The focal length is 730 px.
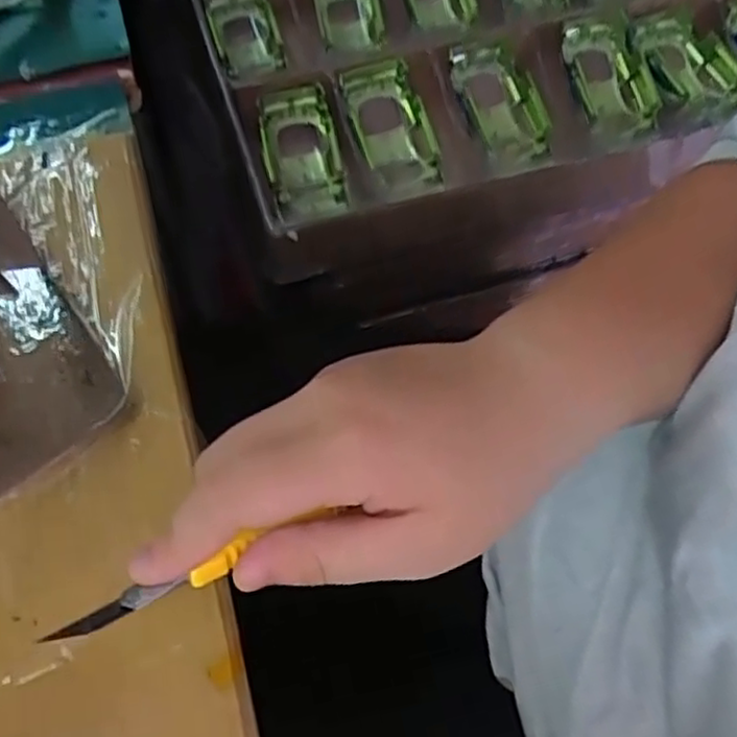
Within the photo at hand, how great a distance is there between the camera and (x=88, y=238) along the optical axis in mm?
322

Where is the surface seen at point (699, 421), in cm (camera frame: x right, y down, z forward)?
(12.7, 2.0, 28.9)

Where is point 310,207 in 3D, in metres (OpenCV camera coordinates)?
(-0.043, -0.116, 0.520)

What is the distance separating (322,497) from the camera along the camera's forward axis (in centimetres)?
21.4

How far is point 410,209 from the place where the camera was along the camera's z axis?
489 mm

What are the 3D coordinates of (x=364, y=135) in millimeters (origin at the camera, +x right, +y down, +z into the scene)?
(-4, -181, 560)

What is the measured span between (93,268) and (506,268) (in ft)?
1.317

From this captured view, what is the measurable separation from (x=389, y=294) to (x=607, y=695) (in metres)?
0.354

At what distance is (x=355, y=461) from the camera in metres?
0.216

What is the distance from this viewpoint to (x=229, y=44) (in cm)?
61.5

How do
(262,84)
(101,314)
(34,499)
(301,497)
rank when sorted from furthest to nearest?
1. (262,84)
2. (101,314)
3. (34,499)
4. (301,497)

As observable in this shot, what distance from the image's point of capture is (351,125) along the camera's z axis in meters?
0.544

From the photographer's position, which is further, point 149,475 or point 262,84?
point 262,84

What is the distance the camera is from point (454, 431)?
0.231 meters

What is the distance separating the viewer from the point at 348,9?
0.664m

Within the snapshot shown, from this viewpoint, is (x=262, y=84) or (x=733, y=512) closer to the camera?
(x=733, y=512)

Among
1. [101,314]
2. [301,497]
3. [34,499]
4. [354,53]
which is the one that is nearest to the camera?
[301,497]

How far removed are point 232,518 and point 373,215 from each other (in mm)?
307

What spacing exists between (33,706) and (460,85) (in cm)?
52.5

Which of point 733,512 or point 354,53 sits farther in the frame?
point 354,53

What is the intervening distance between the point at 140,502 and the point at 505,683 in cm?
23.5

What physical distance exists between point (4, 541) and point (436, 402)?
0.525 feet

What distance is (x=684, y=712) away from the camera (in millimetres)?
277
